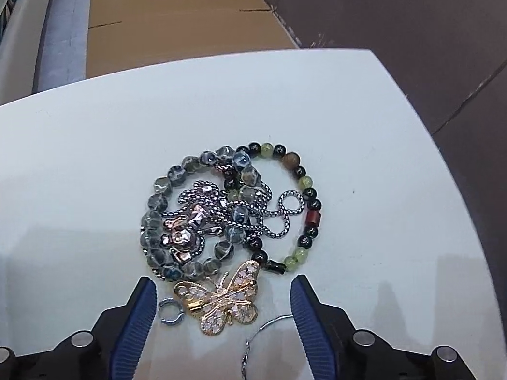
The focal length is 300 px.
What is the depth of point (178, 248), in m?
0.141
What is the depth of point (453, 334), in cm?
14.2
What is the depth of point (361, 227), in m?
0.163
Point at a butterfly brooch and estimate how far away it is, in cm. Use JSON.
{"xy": [227, 303], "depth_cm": 13.9}
